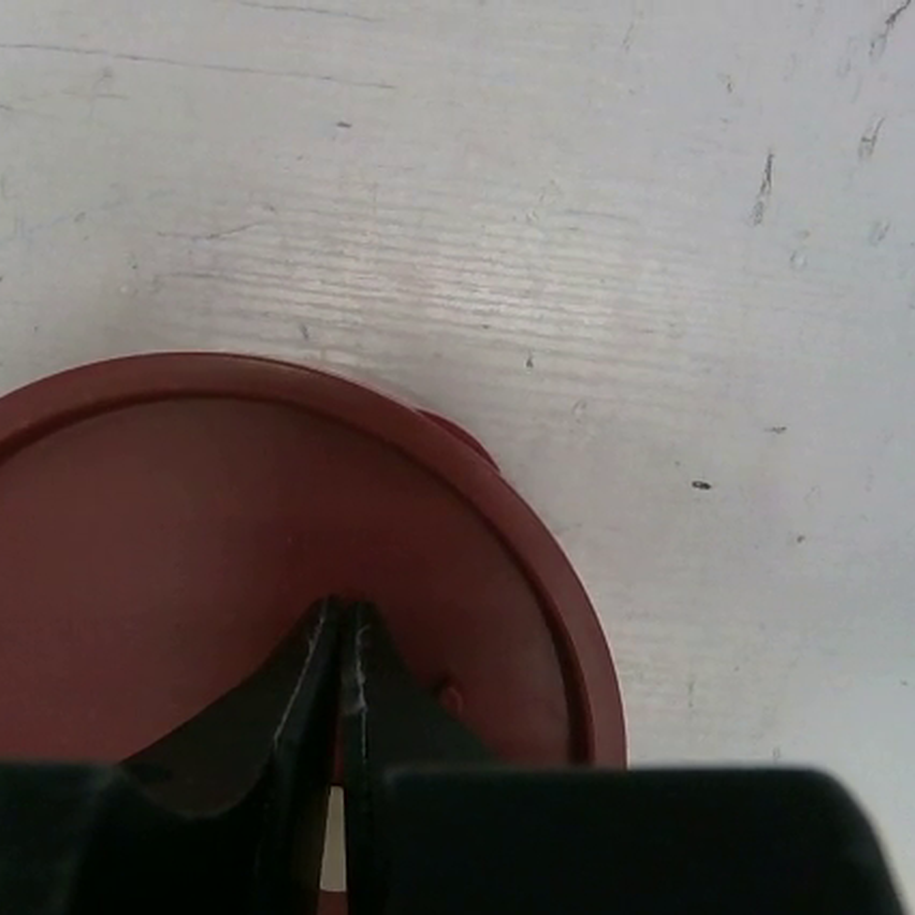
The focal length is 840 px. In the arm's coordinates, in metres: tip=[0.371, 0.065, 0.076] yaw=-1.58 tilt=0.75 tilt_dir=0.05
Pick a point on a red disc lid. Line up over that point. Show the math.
Red disc lid: pixel (108, 542)
Going straight down, the gripper lands at: (366, 559)
Gap right in the image ≈ -0.041 m
Gap up in the image ≈ 0.014 m
Image right, in the arm's axes = (cos(yaw), sin(yaw)) = (cos(-1.58), sin(-1.58)) = (-0.009, -1.000)
Image up, in the arm's axes = (-sin(yaw), cos(yaw)) = (1.000, -0.009)
Move = gap right · image right + gap up · image up = -0.041 · (-0.009, -1.000) + 0.014 · (1.000, -0.009) = (0.014, 0.041) m
Goal = tip + move = (0.371, 0.065) + (0.014, 0.041) = (0.385, 0.106) m
Length of the move = √(0.014² + 0.041²) = 0.043 m
Lined up already (within 0.02 m)? 0.043 ≥ 0.02, so no
